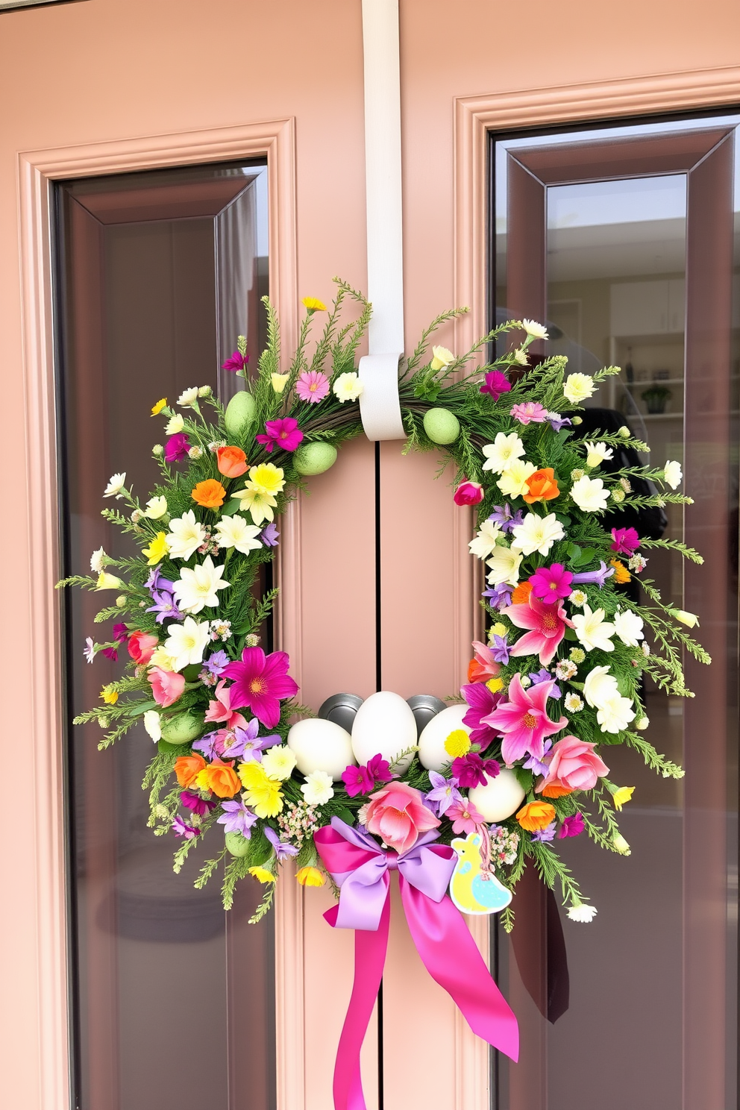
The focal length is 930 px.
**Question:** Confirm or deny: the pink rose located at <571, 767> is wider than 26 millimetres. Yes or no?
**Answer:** yes

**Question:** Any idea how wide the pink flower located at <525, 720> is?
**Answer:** 77 millimetres

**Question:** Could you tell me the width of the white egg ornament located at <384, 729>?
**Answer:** 59 millimetres

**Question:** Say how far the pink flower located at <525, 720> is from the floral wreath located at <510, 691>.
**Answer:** 29 millimetres

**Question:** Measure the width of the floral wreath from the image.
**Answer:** 572 millimetres

